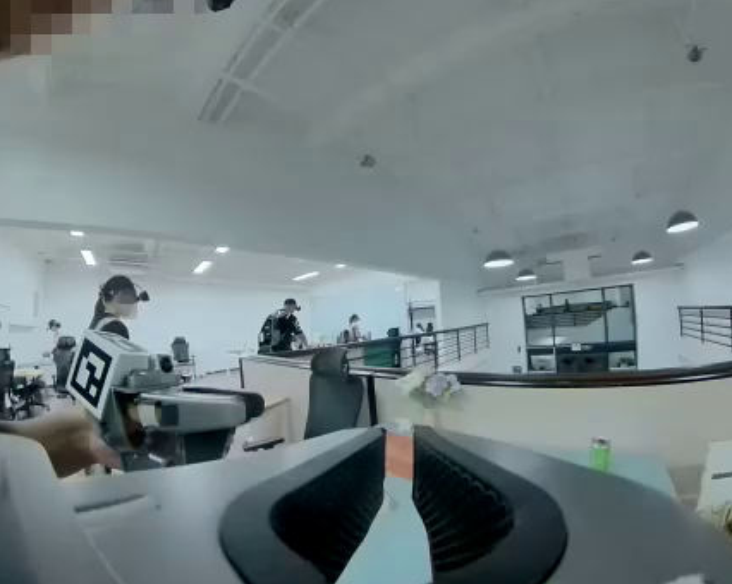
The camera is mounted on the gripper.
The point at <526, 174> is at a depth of 131.5 inches.
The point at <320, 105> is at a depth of 94.3 inches.
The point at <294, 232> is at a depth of 118.6 inches.
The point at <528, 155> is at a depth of 116.4 inches.
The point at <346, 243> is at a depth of 138.4 inches.
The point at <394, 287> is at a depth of 228.3 inches.
